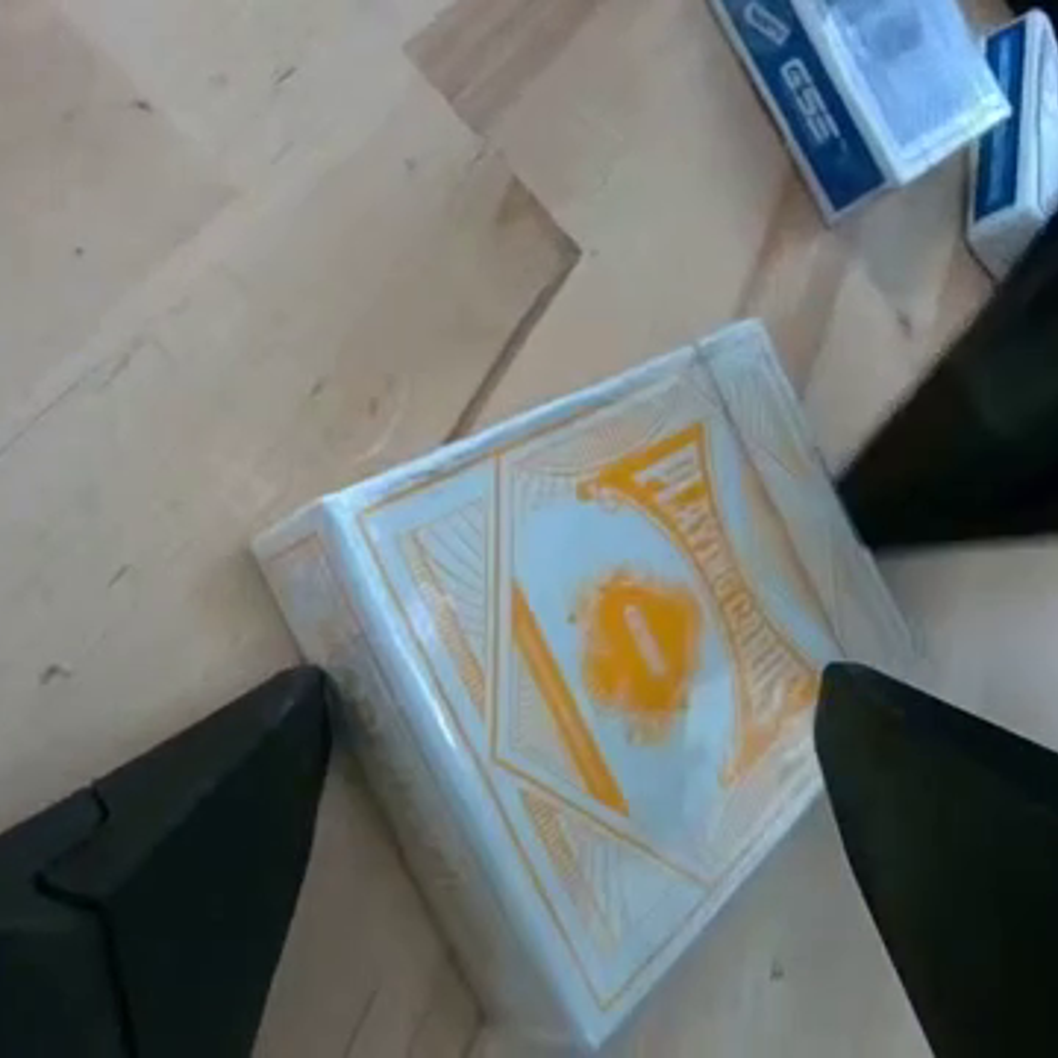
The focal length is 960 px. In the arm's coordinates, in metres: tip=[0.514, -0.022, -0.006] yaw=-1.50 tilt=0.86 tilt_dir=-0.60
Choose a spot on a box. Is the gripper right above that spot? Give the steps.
Box: pixel (615, 662)
Spot straight below the gripper: (578, 703)
Gap right in the image ≈ 0.006 m
Gap up in the image ≈ 0.005 m
Image right, in the arm's axes = (cos(yaw), sin(yaw)) = (cos(-1.50), sin(-1.50)) = (0.071, -0.997)
Image up, in the arm's axes = (-sin(yaw), cos(yaw)) = (0.997, 0.071)
Move = gap right × image right + gap up × image up = 0.006 × (0.071, -0.997) + 0.005 × (0.997, 0.071) = (0.005, -0.006) m
Target = tip + move = (0.514, -0.022) + (0.005, -0.006) = (0.519, -0.028) m
Distance to move = √(0.005² + (-0.006)²) = 0.008 m
Lined up (within 0.02 m)? 0.008 < 0.02, so yes
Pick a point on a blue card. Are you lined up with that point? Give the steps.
Blue card: pixel (880, 86)
Spot straight below the gripper: (578, 703)
Gap right in the image ≈ 0.088 m
Gap up in the image ≈ 0.133 m
Image right, in the arm's axes = (cos(yaw), sin(yaw)) = (cos(-1.50), sin(-1.50)) = (0.071, -0.997)
Image up, in the arm's axes = (-sin(yaw), cos(yaw)) = (0.997, 0.071)
Move = gap right × image right + gap up × image up = 0.088 × (0.071, -0.997) + 0.133 × (0.997, 0.071) = (0.139, -0.078) m
Target = tip + move = (0.514, -0.022) + (0.139, -0.078) = (0.653, -0.100) m
Distance to move = √(0.139² + (-0.078)²) = 0.159 m
Lined up (within 0.02 m)? 0.159 ≥ 0.02, so no
